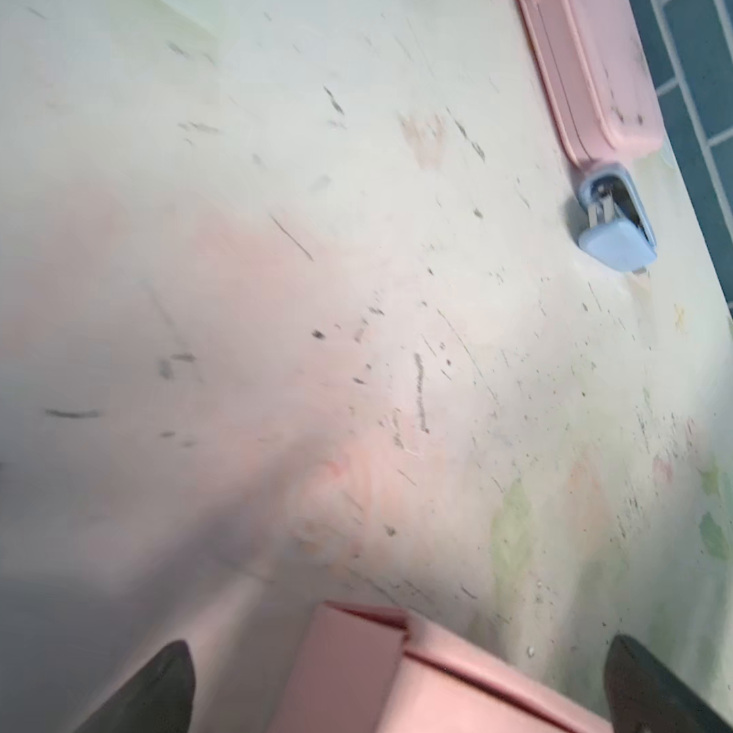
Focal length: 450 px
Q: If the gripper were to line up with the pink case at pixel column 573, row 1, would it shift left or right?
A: right
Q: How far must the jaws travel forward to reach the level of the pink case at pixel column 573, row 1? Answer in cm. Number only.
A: 24.8
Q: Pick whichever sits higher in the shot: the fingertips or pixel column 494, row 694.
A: the fingertips
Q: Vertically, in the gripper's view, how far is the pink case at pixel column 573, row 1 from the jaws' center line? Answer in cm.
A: up by 15.5
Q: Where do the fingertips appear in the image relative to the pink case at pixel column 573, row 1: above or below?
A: below
